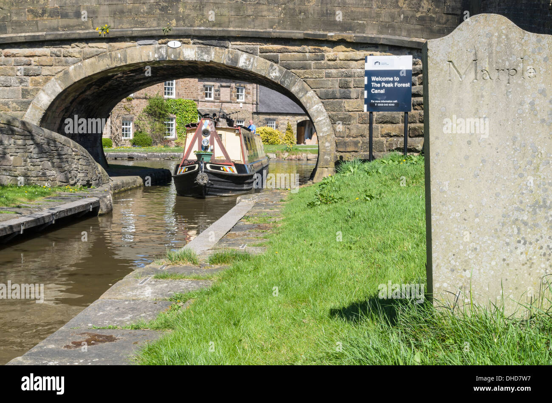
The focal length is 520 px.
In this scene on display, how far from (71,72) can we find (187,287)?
11.1 m

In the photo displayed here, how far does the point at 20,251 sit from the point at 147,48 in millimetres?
7520

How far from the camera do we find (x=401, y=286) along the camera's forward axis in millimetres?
3652

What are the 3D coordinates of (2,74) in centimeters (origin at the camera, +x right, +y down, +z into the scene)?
(-749, -350, 1426)

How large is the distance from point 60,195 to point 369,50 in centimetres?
832

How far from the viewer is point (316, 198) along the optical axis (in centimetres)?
916

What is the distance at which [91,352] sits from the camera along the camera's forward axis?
310cm

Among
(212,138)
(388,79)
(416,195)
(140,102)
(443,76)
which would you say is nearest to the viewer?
(443,76)

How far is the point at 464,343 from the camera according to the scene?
2.49 metres

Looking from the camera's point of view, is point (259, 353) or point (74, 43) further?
point (74, 43)

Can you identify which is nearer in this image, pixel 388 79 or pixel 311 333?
pixel 311 333

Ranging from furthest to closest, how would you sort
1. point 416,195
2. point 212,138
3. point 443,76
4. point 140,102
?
point 140,102
point 212,138
point 416,195
point 443,76

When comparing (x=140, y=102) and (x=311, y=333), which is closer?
(x=311, y=333)

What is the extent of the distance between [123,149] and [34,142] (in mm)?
23630

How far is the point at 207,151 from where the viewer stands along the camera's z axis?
16.5 m

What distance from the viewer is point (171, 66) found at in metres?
15.1

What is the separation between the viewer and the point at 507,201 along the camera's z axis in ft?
9.29

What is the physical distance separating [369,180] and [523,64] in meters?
6.78

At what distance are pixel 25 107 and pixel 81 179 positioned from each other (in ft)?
9.73

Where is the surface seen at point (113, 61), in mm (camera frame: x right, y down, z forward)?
(-4278, -3685, 13695)

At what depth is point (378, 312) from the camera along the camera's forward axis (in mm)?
3174

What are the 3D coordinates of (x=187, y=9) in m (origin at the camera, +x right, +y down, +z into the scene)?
(-2.31, -4.99, 13.55)

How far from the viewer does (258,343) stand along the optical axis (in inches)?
120
